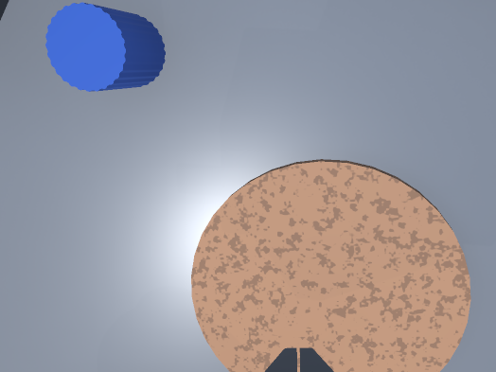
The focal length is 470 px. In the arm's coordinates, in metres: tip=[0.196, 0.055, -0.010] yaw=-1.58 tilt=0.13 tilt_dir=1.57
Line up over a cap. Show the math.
Cap: pixel (103, 47)
Going straight down, the gripper lands at: (306, 317)
Gap right in the image ≈ -0.054 m
Gap up in the image ≈ 0.097 m
Image right, in the arm's axes = (cos(yaw), sin(yaw)) = (cos(-1.58), sin(-1.58)) = (-0.009, -1.000)
Image up, in the arm's axes = (-sin(yaw), cos(yaw)) = (1.000, -0.009)
Move = gap right * image right + gap up * image up = -0.054 * (-0.009, -1.000) + 0.097 * (1.000, -0.009) = (0.097, 0.053) m
New position = tip + move = (0.196, 0.055) + (0.097, 0.053) = (0.293, 0.108) m
Distance to move = sqrt(0.097^2 + 0.053^2) = 0.111 m
Lined up before the move (within 0.02 m)? 0.111 >= 0.02, so no
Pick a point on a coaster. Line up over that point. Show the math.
Coaster: pixel (332, 278)
Going straight down, the gripper lands at: (306, 317)
Gap right in the image ≈ 0.010 m
Gap up in the image ≈ 0.016 m
Image right, in the arm's axes = (cos(yaw), sin(yaw)) = (cos(-1.58), sin(-1.58)) = (-0.009, -1.000)
Image up, in the arm's axes = (-sin(yaw), cos(yaw)) = (1.000, -0.009)
Move = gap right * image right + gap up * image up = 0.010 * (-0.009, -1.000) + 0.016 * (1.000, -0.009) = (0.016, -0.010) m
New position = tip + move = (0.196, 0.055) + (0.016, -0.010) = (0.212, 0.045) m
Distance to move = sqrt(0.016^2 + (-0.010)^2) = 0.019 m
Lined up before the move (within 0.02 m)? 0.019 < 0.02, so yes
